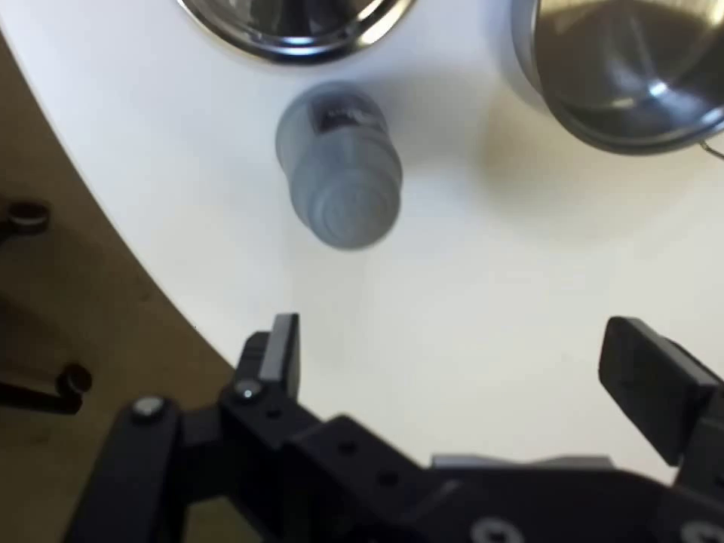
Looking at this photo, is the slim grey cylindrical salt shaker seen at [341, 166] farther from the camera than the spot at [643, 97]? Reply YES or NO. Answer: NO
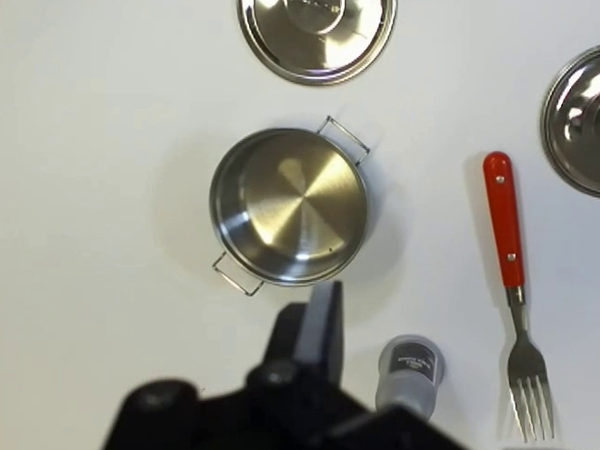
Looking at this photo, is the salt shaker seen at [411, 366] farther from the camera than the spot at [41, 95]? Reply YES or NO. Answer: NO
